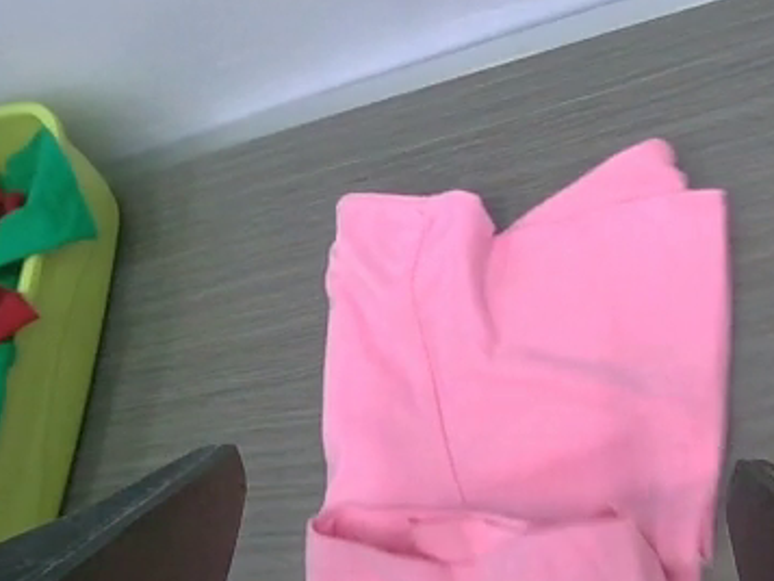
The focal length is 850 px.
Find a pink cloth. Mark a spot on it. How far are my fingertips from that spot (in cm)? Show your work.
Where the fingertips would meet: pixel (479, 481), depth ≈ 14.9 cm
Pink cloth: pixel (514, 525), depth ≈ 38.7 cm
Ahead = object depth - fingertip depth = 38.7 - 14.9 = 23.8 cm
Right of the fingertips ≈ 1.2 cm
Down from the fingertips ≈ 4.9 cm
Straight-line distance = sqrt(ahead^2 + right^2 + down^2) = sqrt(23.8^2 + 1.2^2 + 4.9^2) = 24.3 cm
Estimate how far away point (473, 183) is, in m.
0.487
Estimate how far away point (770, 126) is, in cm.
42.0
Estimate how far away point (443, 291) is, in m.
0.439
